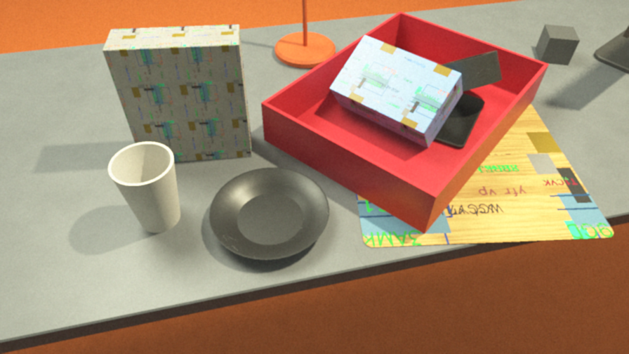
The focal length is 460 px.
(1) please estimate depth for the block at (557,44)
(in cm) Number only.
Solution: 90.1
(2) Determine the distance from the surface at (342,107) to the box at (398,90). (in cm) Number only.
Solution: 12.6
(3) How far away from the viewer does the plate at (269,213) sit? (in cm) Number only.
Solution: 63.9
